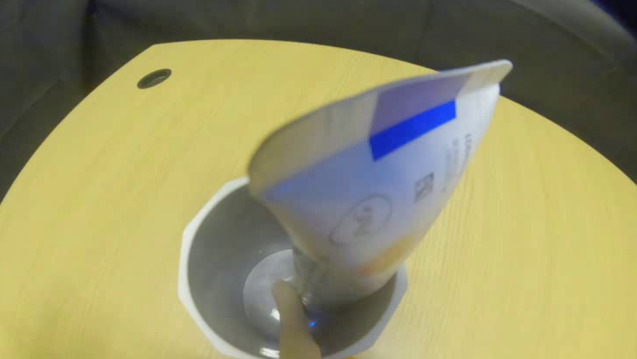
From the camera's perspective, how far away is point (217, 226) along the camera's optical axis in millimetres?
102

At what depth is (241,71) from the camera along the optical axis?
0.34 metres

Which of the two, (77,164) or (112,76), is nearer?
(77,164)

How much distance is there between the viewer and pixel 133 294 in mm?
159

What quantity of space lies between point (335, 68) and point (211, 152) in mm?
206

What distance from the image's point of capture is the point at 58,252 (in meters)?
0.17

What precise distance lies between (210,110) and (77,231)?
7.76 inches

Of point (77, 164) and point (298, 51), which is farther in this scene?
point (298, 51)

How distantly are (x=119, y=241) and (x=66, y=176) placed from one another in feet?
0.48

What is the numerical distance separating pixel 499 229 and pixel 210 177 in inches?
10.13

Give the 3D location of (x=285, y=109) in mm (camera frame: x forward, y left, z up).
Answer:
(284, 32, 84)

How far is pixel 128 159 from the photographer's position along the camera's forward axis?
23.8 cm

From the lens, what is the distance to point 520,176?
24.7 cm

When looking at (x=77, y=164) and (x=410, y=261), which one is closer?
(x=410, y=261)

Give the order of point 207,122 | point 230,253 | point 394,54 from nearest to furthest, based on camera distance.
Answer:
point 230,253
point 207,122
point 394,54

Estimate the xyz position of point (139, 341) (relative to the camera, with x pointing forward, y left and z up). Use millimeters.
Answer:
(137, 129, -124)

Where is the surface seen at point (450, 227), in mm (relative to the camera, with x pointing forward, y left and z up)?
(207, -108, -39)

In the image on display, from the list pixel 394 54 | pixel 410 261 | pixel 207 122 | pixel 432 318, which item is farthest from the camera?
pixel 394 54

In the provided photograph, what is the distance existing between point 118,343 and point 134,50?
66.2 centimetres

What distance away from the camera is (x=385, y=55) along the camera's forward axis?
0.42 meters

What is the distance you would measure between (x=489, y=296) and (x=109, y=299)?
30.2cm

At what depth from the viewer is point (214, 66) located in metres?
0.34

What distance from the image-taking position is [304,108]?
286mm
